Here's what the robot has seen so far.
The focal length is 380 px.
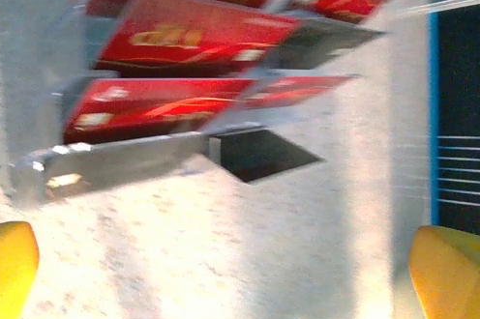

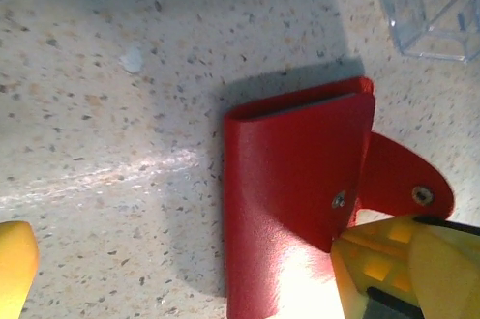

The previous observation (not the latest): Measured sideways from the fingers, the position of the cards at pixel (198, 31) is 0.4 inches left.
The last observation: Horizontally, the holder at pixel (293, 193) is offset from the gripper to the right.
